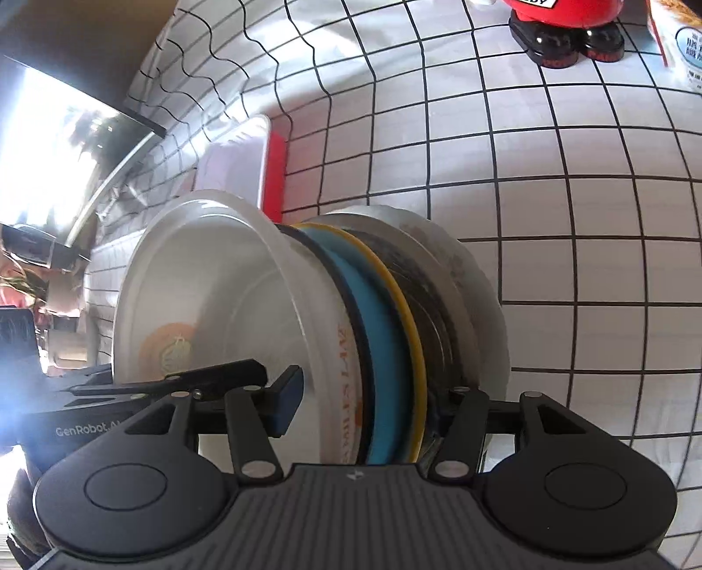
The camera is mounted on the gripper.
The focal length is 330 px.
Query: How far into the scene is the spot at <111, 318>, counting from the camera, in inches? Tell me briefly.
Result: The range from the camera to the spot at <111, 318> is 21.4 inches.
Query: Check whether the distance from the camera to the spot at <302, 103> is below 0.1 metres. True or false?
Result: False.
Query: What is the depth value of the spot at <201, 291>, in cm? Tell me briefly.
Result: The spot at <201, 291> sits 14.4 centimetres from the camera.
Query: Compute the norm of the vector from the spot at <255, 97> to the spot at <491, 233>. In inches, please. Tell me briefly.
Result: The straight-line distance between the spot at <255, 97> and the spot at <491, 233> is 10.4 inches.
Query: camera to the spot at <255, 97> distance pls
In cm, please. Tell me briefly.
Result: The spot at <255, 97> sits 28.2 centimetres from the camera.
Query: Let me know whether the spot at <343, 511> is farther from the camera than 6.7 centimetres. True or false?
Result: False.
